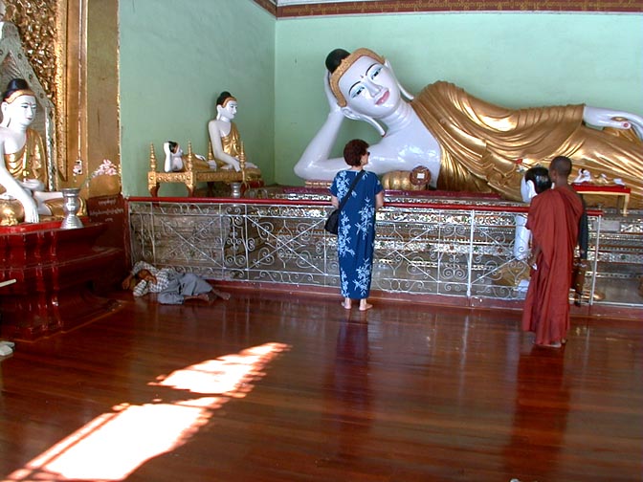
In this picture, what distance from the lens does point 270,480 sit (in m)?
1.55

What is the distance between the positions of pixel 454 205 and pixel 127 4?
108 inches

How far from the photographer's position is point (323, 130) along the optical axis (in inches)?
205

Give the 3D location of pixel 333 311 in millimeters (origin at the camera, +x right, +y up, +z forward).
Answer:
(75, -440, 3289)

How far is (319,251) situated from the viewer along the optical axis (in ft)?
15.4

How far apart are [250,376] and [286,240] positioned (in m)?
2.11

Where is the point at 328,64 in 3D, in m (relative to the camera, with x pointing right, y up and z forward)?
(0.07, 1.68, 5.00)

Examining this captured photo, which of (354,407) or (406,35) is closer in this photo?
(354,407)

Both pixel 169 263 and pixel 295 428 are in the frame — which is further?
pixel 169 263

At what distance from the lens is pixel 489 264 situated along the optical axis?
13.9 ft

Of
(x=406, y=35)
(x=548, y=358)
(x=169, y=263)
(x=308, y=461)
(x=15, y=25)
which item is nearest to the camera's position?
(x=308, y=461)

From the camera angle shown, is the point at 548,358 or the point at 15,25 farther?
the point at 15,25

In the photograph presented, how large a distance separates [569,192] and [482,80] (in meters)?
3.79

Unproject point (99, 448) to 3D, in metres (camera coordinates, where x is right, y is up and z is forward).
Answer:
(-0.72, -0.68, 1.72)

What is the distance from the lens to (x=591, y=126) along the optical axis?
210 inches

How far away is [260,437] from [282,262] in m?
2.40

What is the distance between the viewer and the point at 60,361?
2459mm

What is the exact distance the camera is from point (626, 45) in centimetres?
571

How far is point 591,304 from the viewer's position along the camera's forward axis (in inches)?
128

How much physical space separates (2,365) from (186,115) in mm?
2765

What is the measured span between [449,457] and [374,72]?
396 centimetres

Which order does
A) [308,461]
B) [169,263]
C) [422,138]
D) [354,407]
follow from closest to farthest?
1. [308,461]
2. [354,407]
3. [169,263]
4. [422,138]

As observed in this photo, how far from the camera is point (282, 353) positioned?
2.57 meters
